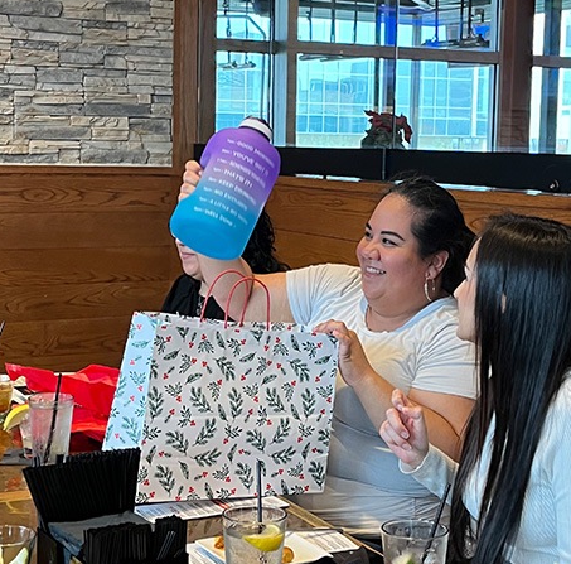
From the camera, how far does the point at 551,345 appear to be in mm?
1696

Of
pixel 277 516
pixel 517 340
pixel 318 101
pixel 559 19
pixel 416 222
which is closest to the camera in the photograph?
pixel 277 516

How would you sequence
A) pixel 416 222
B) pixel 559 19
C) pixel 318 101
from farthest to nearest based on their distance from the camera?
1. pixel 318 101
2. pixel 559 19
3. pixel 416 222

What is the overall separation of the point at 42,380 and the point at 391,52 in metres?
1.81

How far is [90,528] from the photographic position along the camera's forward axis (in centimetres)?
131

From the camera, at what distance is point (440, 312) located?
222 cm

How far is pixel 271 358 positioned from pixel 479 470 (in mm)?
396

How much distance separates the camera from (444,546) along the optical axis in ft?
4.23

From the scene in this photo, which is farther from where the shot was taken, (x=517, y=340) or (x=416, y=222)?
(x=416, y=222)

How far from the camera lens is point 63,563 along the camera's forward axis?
1.30 metres

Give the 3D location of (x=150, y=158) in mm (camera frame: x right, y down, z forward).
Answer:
(-570, -522, 4522)

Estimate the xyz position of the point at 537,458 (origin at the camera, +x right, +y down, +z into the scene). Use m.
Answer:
(0.39, 0.27, 1.66)

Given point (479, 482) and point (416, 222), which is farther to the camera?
point (416, 222)

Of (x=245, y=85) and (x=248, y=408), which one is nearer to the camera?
(x=248, y=408)

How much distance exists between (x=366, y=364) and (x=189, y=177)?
0.48 metres

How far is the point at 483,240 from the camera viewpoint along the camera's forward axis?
69.4 inches

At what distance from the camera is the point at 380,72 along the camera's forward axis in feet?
12.2

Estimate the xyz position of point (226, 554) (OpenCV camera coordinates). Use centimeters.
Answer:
(-7, 34, 134)

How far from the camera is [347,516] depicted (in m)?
2.09

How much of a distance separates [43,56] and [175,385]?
2830 millimetres

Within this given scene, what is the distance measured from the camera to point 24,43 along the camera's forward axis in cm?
420

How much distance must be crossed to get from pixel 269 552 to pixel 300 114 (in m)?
2.92

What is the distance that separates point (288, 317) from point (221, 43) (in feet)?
7.12
